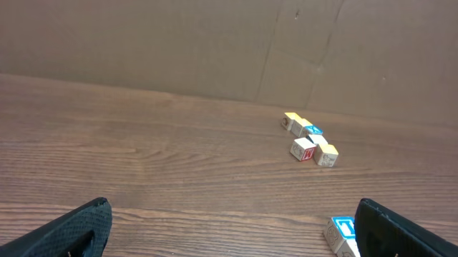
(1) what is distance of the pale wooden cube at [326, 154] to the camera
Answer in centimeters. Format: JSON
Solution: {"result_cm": 41.7}
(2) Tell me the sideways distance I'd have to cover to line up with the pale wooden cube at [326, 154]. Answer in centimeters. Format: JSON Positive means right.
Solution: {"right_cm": 17.4}
